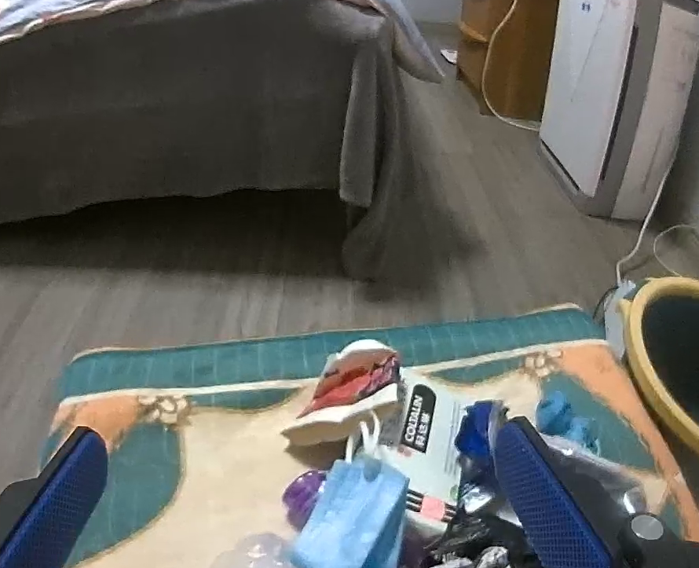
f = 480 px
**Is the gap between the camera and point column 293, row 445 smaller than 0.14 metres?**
No

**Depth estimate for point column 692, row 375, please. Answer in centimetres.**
52.1 centimetres

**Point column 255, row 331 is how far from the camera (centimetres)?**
76.5 centimetres

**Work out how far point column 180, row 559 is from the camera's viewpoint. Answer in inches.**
10.8 inches

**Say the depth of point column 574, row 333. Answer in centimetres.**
44.0 centimetres

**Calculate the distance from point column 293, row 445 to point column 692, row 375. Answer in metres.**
0.533 metres

